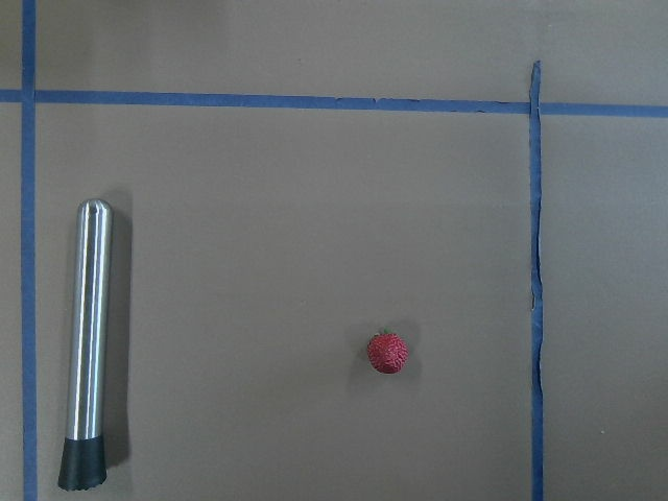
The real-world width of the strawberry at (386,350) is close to 1.2 in.
